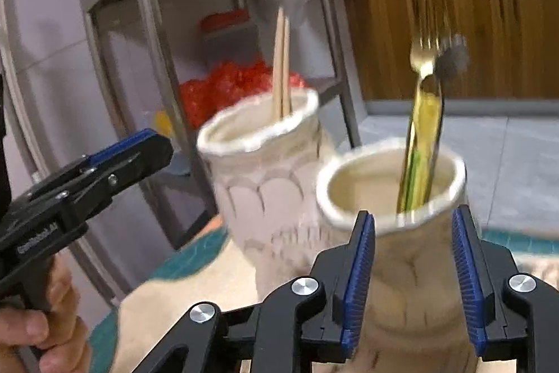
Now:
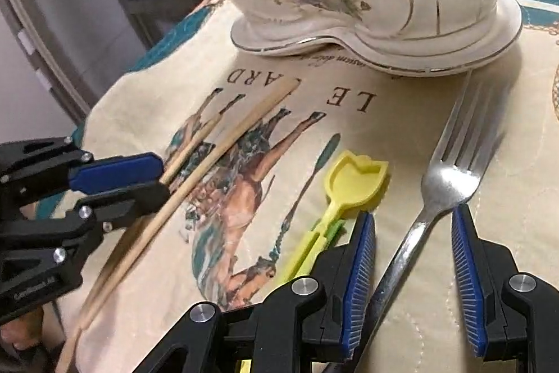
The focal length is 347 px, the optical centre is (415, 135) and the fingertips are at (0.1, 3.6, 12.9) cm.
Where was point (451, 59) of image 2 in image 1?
[436, 341]
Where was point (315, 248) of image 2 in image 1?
out of view
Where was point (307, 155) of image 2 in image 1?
out of view
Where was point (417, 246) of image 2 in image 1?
out of view
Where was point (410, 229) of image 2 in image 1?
out of view
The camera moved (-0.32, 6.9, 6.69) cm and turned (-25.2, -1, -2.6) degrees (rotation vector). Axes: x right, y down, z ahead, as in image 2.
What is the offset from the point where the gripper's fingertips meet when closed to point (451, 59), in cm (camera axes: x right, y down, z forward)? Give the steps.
In image 1: (436, 341)
Lens distortion: too large to triangulate
Depth by eye ≈ 15.5 cm
Right of the camera = (x - centre x) · depth / focal length = (451 - 415) · 15.5 / 347 = 1.6 cm
Down from the camera = (y - centre y) · depth / focal length = (59 - 135) · 15.5 / 347 = -3.4 cm
Offset = (right, down, depth) - fingertips = (1.6, -3.4, 15.5) - (0.1, 3.6, 12.9) = (1.5, -7.0, 2.6) cm
Is that point where the fingertips would close? no
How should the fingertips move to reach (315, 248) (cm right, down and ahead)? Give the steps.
In image 1: out of view, so can't triangulate
Depth by eye ≈ 12.1 cm
Right of the camera ≈ -3.7 cm
Down from the camera ≈ 4.2 cm
Offset = (right, down, depth) - fingertips = (-3.7, 4.2, 12.1) - (0.1, 3.6, 12.9) = (-3.8, 0.6, -0.8) cm
Is that point where the fingertips would close? maybe
